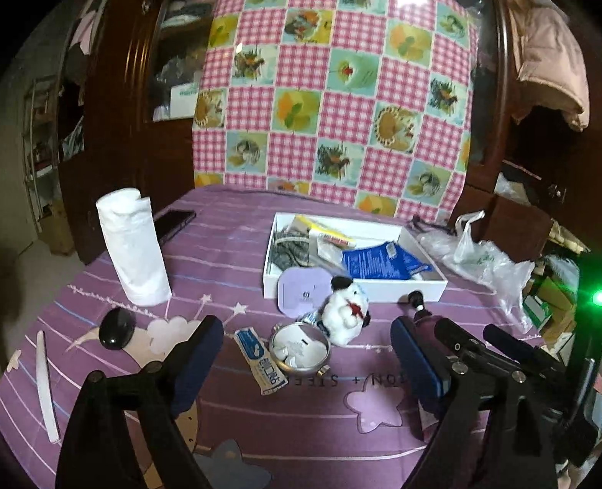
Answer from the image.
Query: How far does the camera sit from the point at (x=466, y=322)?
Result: 10.9 inches from the camera.
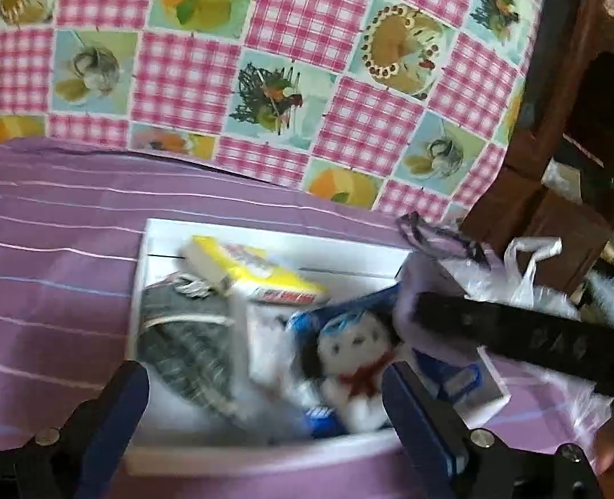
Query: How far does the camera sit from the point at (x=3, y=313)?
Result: 7.0 inches from the camera.
